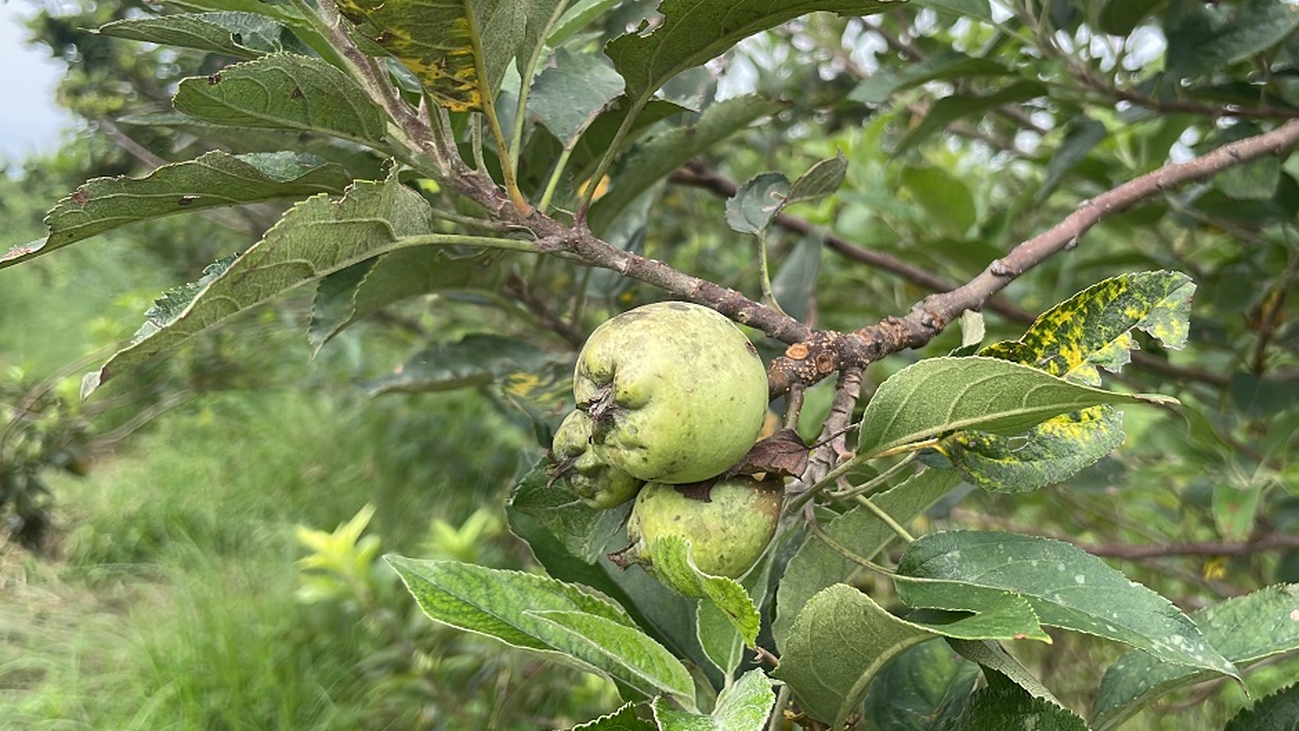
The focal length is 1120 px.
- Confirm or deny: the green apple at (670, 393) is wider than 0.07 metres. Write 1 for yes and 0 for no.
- 0
